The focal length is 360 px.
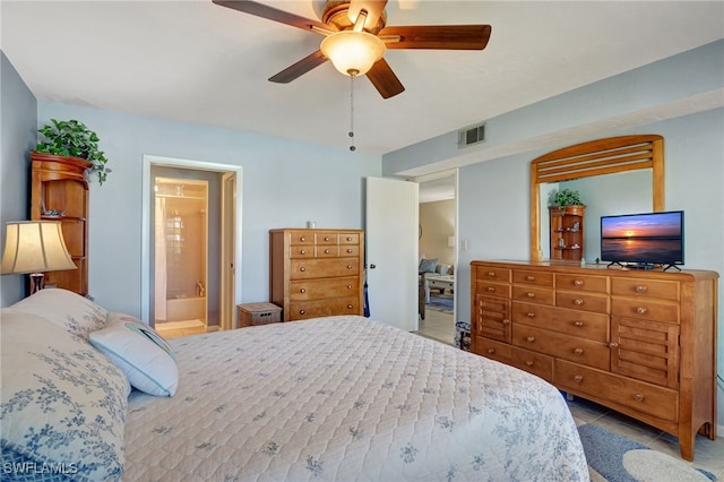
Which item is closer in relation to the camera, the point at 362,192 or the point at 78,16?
the point at 78,16

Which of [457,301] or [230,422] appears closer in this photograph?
[230,422]

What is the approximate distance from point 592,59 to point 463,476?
2467mm

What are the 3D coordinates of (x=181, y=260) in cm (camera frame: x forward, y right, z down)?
(562, -283, 31)

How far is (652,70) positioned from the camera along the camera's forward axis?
2303 millimetres

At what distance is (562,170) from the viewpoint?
3188mm

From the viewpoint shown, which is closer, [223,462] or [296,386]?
[223,462]

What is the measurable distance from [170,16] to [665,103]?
9.66 ft

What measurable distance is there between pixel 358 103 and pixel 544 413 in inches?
101

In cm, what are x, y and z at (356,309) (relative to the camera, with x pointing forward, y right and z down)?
(411, -6, 79)

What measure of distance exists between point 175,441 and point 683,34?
3044 mm

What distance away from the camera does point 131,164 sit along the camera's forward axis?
3.36 m

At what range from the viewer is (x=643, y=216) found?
8.02 ft

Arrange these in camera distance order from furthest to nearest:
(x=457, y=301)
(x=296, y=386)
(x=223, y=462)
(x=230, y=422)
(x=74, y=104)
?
(x=457, y=301) → (x=74, y=104) → (x=296, y=386) → (x=230, y=422) → (x=223, y=462)

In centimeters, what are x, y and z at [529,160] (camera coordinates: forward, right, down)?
(346, 162, -78)

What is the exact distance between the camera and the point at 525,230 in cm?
348

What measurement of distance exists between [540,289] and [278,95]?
2593 millimetres

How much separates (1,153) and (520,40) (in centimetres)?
317

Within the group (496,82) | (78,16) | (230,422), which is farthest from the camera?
(496,82)

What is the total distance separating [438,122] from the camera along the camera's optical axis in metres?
3.52

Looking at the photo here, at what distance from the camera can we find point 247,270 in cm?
393

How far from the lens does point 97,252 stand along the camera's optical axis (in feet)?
10.6

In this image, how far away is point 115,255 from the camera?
3.30 m
